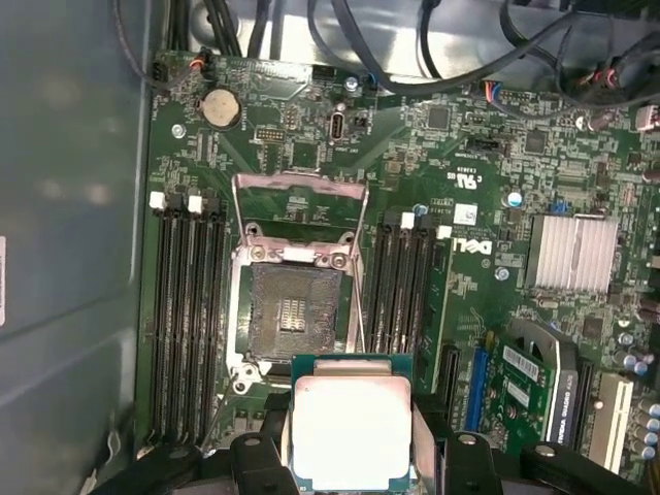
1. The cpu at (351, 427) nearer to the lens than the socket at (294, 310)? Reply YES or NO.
YES
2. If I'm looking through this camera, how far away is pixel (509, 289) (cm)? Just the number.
24.9
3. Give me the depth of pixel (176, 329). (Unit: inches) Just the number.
9.6
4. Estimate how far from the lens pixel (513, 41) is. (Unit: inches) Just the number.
8.9
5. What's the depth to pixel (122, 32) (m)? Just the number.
0.191
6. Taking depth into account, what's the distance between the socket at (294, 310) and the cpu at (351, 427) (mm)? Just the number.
107
